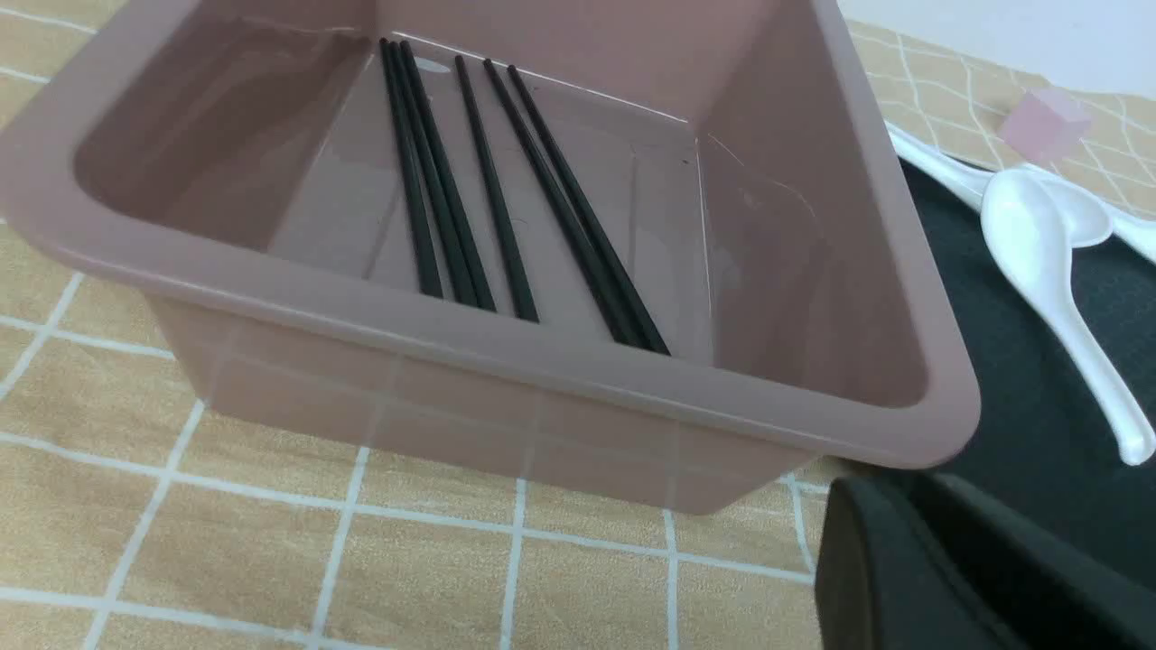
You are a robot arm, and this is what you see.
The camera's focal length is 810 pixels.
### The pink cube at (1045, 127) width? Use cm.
I'd say 4.2 cm.

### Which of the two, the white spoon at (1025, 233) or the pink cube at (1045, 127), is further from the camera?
It's the pink cube.

